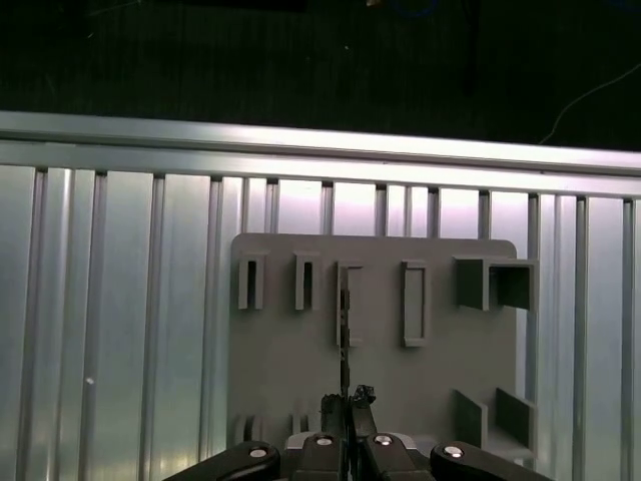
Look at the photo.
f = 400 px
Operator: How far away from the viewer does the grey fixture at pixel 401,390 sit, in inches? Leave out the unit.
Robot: 11.1
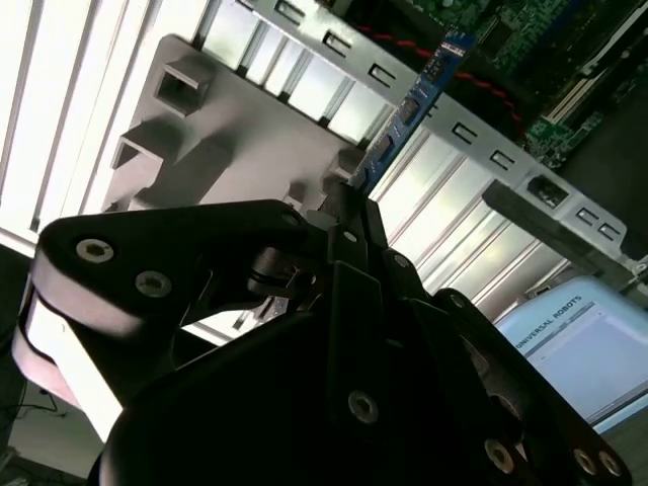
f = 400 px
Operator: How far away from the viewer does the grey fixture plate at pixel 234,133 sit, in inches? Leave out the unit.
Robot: 13.7
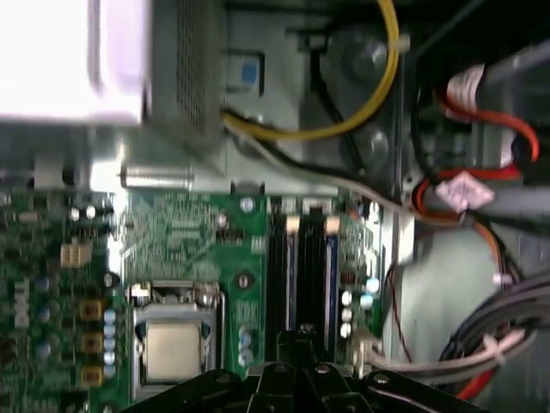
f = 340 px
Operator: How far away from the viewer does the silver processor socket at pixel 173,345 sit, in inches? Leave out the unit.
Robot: 7.4
